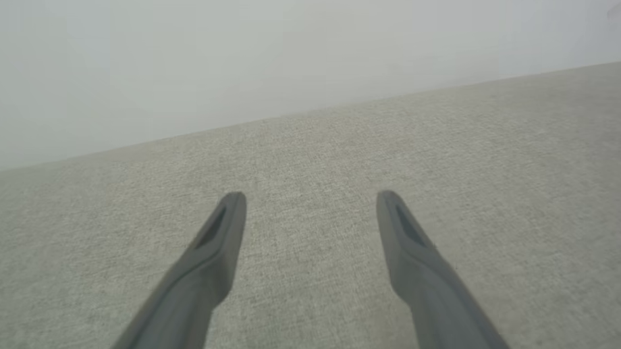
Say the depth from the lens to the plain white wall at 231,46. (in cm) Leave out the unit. 46.7
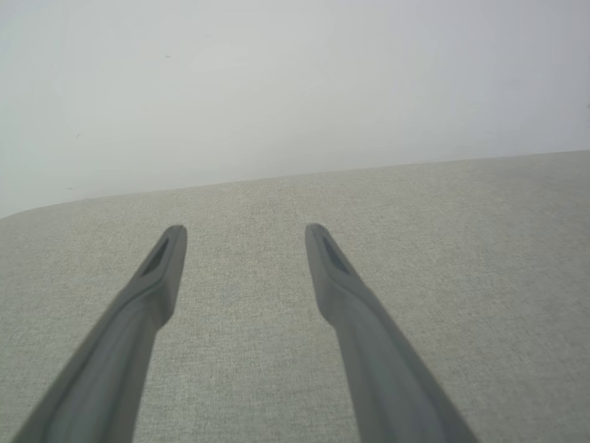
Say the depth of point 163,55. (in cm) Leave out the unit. 48.6
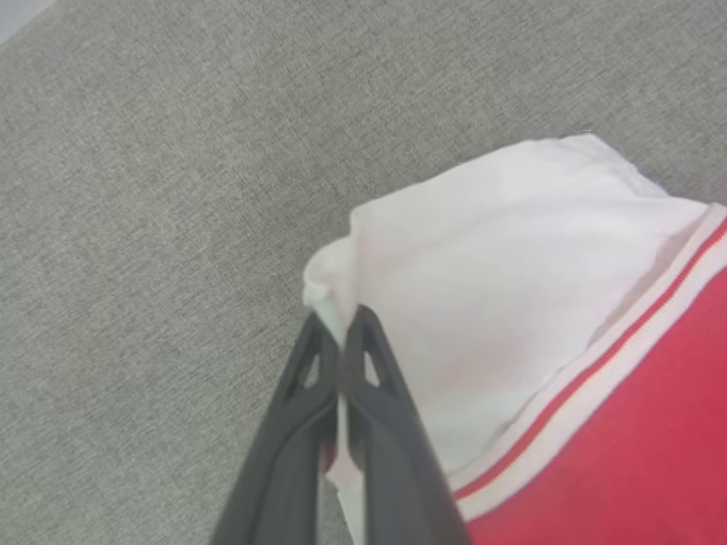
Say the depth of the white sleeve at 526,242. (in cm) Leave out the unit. 16.4
